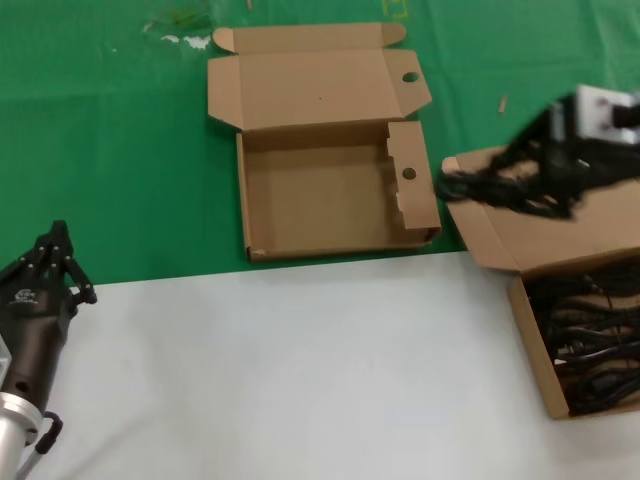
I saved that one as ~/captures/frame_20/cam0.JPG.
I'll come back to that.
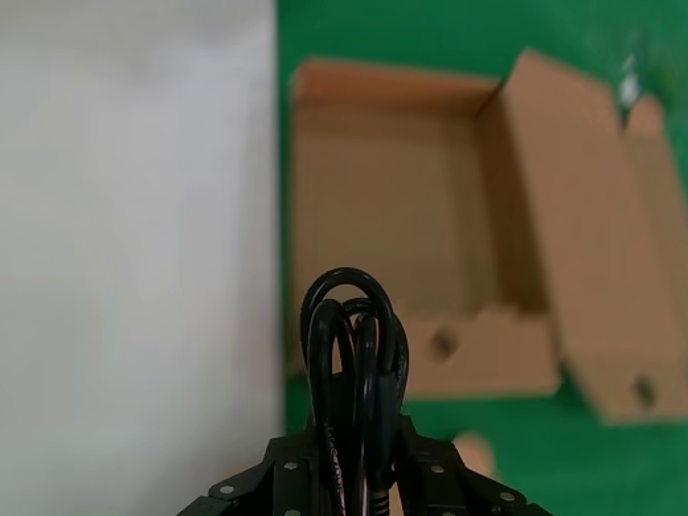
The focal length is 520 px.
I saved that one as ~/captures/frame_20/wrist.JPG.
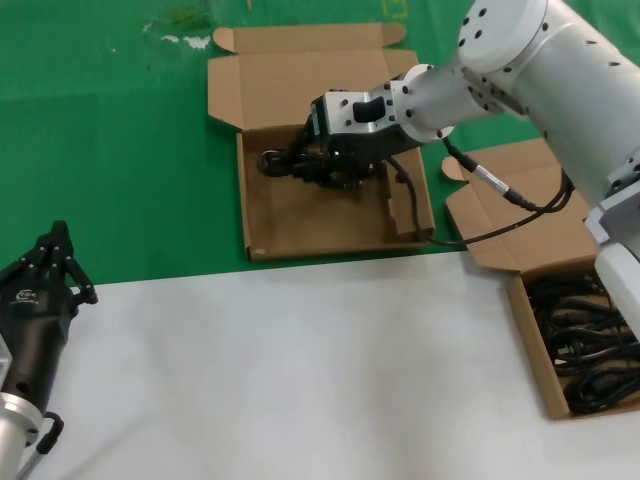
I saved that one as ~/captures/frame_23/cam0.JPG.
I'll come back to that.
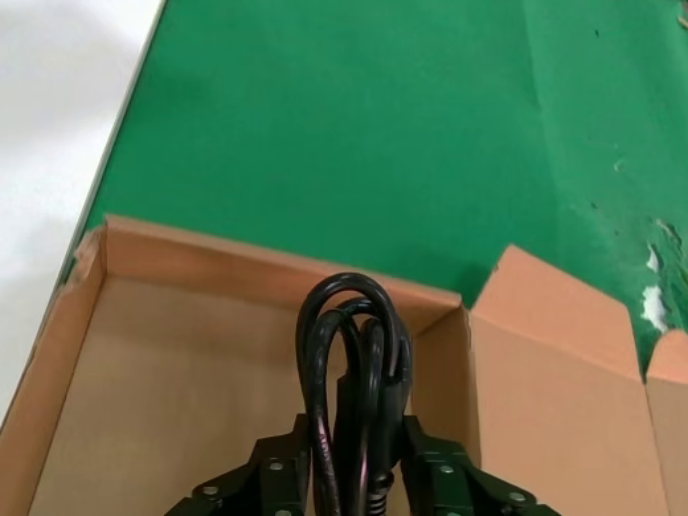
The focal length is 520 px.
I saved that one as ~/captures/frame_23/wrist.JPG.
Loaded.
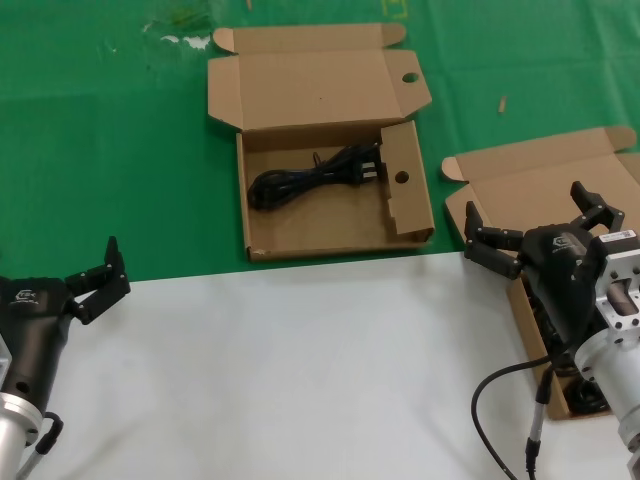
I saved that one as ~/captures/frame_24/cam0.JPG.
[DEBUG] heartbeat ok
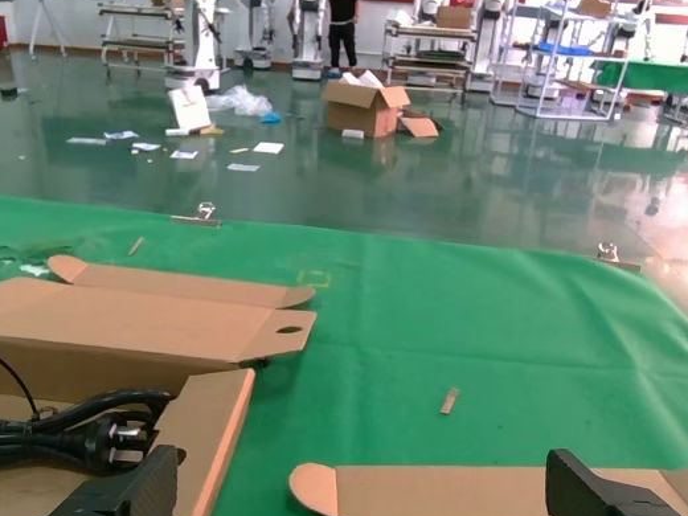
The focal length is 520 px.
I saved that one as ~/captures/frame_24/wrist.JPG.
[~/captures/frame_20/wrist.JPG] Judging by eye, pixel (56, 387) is 32.1 cm from the camera.
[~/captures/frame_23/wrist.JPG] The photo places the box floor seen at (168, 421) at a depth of 23.8 cm.
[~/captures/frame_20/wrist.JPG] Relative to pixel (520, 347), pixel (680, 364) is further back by 8.3 cm.
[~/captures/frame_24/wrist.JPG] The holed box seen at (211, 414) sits 34.1 cm from the camera.
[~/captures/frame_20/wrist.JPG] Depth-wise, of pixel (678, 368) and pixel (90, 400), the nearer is pixel (90, 400).
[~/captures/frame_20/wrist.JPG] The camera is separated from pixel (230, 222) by 39.0 cm.
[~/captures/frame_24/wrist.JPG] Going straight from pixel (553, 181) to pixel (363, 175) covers 128.8 cm.
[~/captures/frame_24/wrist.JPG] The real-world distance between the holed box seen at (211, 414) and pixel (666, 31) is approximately 613.0 cm.
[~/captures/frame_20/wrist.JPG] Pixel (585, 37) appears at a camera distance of 57.0 cm.
